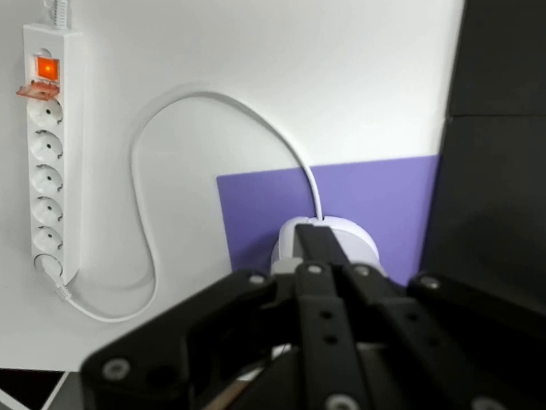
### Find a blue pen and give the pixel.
Not in view.

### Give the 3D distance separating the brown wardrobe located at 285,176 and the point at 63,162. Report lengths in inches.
Not in the image.

### Point to the switch, then give the depth in inches.
48,68, 16.6 in

### does the point at 503,247 sit further than 9.4 in away from the lens
Yes.

### Locate the purple mat and estimate the distance from the camera (inches).
385,191, 19.8 in

